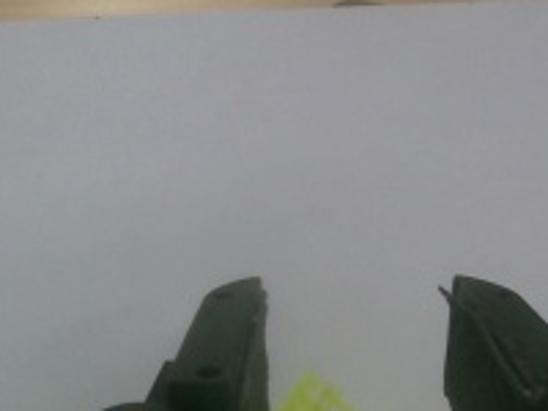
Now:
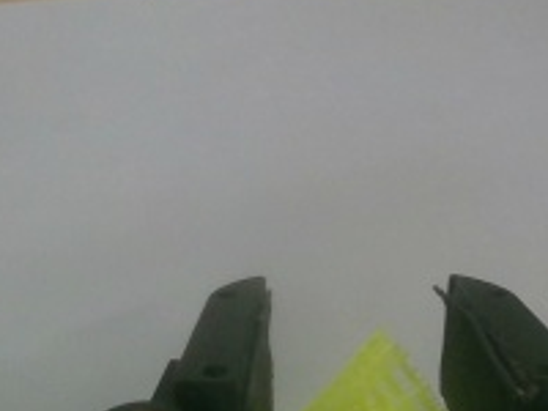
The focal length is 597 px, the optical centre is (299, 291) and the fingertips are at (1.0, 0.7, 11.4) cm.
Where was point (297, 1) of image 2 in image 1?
[273, 30]
